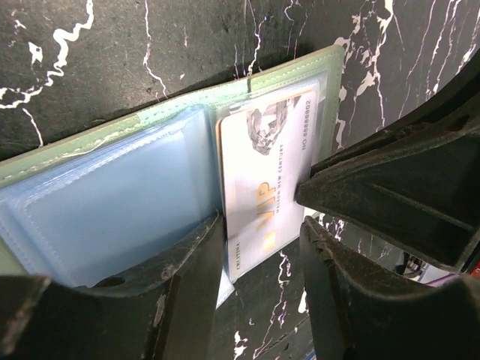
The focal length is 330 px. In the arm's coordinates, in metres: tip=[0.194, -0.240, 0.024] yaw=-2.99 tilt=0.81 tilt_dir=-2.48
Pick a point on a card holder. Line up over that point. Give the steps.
Card holder: at (98, 213)
Where the gripper would land: (250, 215)
Gap right in the image ~ -0.061 m
Gap up in the image ~ 0.029 m
Image right, in the arm's axes = (cos(yaw), sin(yaw)) = (cos(-2.99), sin(-2.99)) = (-0.989, -0.151)
Image up, in the arm's axes = (-sin(yaw), cos(yaw)) = (0.151, -0.989)
Move = gap right * image right + gap up * image up = -0.061 * (-0.989, -0.151) + 0.029 * (0.151, -0.989) = (0.065, -0.019) m
Goal = tip + move = (0.194, -0.240) + (0.065, -0.019) = (0.259, -0.259) m
Length of the move = sqrt(0.065**2 + (-0.019)**2) = 0.068 m
Lined up before moving (within 0.02 m)? 0.068 >= 0.02, so no
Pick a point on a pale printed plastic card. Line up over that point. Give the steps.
Pale printed plastic card: at (266, 133)
Where the gripper would land: (250, 215)
Gap right in the image ~ 0.008 m
Gap up in the image ~ 0.039 m
Image right, in the arm's axes = (cos(yaw), sin(yaw)) = (cos(-2.99), sin(-2.99)) = (-0.989, -0.151)
Image up, in the arm's axes = (-sin(yaw), cos(yaw)) = (0.151, -0.989)
Move = gap right * image right + gap up * image up = 0.008 * (-0.989, -0.151) + 0.039 * (0.151, -0.989) = (-0.002, -0.040) m
Goal = tip + move = (0.194, -0.240) + (-0.002, -0.040) = (0.192, -0.280) m
Length of the move = sqrt((-0.002)**2 + (-0.040)**2) = 0.040 m
Lined up before moving (within 0.02 m)? 0.040 >= 0.02, so no
